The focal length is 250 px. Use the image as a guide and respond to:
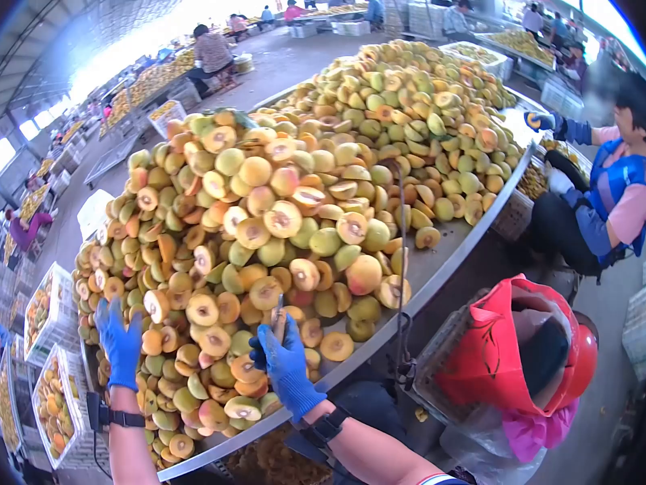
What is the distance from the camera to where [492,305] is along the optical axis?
15.37 inches

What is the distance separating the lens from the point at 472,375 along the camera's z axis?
38.2 cm

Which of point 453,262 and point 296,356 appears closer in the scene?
point 296,356

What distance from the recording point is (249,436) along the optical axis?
345 millimetres

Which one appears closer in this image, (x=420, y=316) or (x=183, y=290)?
(x=183, y=290)

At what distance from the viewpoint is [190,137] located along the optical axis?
493 mm

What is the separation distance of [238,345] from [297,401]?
0.639 ft

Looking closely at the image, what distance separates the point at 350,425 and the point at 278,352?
0.153m

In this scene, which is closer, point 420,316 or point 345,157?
point 345,157

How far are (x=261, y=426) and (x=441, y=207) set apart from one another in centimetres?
63.1

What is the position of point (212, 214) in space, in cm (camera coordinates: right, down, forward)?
(-24.6, -6.2, 51.1)

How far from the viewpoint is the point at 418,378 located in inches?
20.34

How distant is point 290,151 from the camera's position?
0.473 metres

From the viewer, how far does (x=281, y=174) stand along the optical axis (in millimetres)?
449

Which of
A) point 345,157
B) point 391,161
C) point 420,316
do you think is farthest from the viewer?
point 420,316

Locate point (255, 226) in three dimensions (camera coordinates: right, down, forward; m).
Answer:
(-0.129, -0.031, 0.464)

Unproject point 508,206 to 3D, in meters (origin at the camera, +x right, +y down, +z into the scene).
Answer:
(0.806, -0.159, 0.847)

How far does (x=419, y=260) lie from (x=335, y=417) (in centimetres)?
39.7

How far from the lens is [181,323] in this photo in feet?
1.611

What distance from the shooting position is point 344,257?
0.468 metres

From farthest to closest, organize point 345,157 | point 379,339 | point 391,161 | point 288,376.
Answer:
point 391,161 → point 345,157 → point 379,339 → point 288,376

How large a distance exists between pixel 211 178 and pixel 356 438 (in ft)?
1.721

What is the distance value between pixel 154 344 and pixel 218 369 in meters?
0.176
